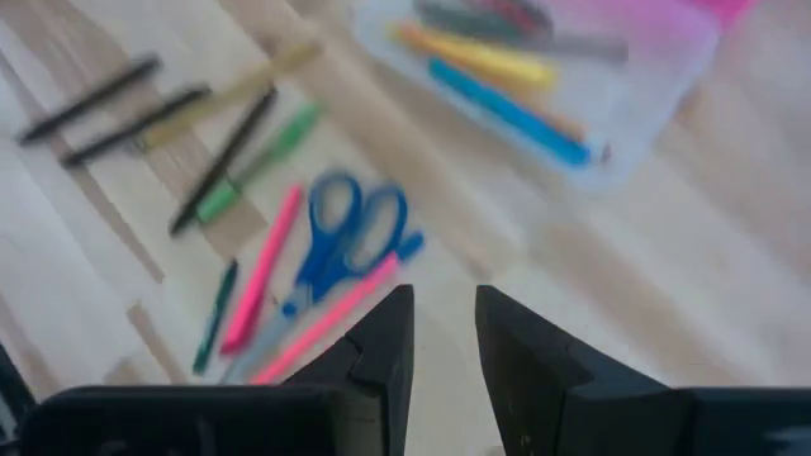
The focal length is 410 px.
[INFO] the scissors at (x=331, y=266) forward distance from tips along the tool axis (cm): 17.4
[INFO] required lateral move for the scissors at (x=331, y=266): left
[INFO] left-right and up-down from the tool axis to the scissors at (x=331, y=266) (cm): left: 6.5, then down: 7.3
